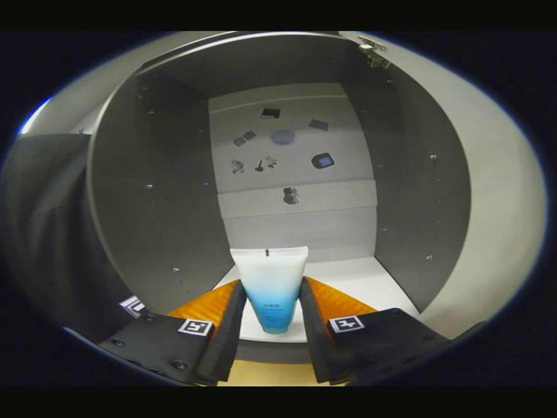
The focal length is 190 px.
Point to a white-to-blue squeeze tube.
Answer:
(271,287)

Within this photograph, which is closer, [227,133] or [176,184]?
[176,184]

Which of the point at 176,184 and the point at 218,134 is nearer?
the point at 176,184

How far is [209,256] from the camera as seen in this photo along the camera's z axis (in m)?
0.360

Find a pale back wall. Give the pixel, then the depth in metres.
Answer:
(295, 173), 0.432 metres

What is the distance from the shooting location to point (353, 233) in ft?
1.390

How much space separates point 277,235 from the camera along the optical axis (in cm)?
44.4

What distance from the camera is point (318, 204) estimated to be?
0.425 metres

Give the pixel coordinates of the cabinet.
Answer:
[167,191]

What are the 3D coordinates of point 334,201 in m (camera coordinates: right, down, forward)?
(0.128, -0.021, 0.421)

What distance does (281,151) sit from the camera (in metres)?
0.432

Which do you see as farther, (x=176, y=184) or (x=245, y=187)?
(x=245, y=187)

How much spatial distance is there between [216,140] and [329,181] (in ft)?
1.000

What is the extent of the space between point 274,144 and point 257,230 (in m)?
0.239

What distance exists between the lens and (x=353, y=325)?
66 millimetres

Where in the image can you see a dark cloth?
(46,231)

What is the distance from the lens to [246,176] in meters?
0.443

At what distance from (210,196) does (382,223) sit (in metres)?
0.392

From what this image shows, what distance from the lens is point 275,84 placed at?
16.54 inches

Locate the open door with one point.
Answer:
(499, 191)

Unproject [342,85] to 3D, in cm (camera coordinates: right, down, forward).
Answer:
(18.2, -40.0, 40.4)

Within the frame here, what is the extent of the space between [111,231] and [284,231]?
1.160 ft
